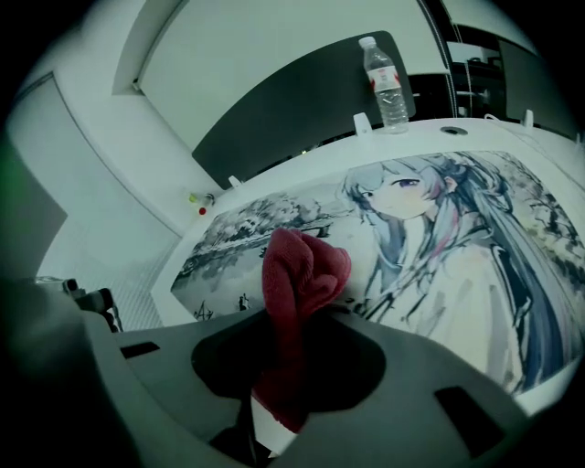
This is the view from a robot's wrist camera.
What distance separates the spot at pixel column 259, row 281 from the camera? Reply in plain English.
In camera coordinates, the spot at pixel column 259, row 281 has a depth of 16.7 centimetres.

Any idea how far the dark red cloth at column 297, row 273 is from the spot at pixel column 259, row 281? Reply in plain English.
A straight line from the dark red cloth at column 297, row 273 to the spot at pixel column 259, row 281 would be 9.6 centimetres long.

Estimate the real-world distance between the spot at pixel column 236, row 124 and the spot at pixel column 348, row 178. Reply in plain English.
Measured point to point, the spot at pixel column 236, row 124 and the spot at pixel column 348, row 178 are 41.7 centimetres apart.

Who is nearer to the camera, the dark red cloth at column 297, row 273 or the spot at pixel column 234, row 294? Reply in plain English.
Of the dark red cloth at column 297, row 273 and the spot at pixel column 234, row 294, the lower depth value goes to the dark red cloth at column 297, row 273.

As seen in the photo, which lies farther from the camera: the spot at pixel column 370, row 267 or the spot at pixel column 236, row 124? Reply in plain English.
Comparing the spot at pixel column 370, row 267 with the spot at pixel column 236, row 124, the object at greater depth is the spot at pixel column 236, row 124.

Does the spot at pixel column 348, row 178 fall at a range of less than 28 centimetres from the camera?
yep

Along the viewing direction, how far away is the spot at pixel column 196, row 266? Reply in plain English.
The distance between the lens and the spot at pixel column 196, row 266 is 29.9 centimetres.

